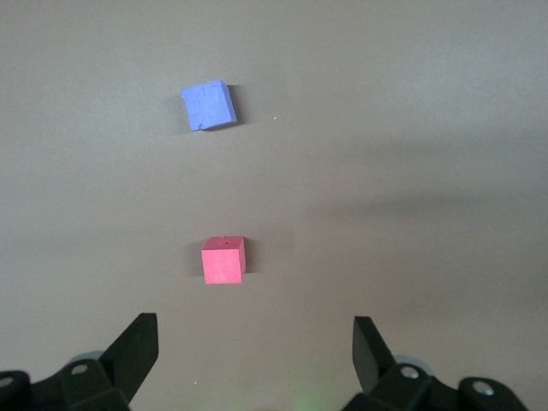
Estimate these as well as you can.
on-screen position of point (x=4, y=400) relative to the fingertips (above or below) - Below
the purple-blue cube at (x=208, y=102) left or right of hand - Left
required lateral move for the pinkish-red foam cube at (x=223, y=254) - Left
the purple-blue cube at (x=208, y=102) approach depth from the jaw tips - 32.3 centimetres
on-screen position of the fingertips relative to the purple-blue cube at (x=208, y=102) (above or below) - Below
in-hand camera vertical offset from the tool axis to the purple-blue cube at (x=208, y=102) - Up 18.6 centimetres
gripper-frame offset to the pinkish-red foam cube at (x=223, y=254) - Left 7.4 centimetres; down 4.2 centimetres; forward 36.0 centimetres
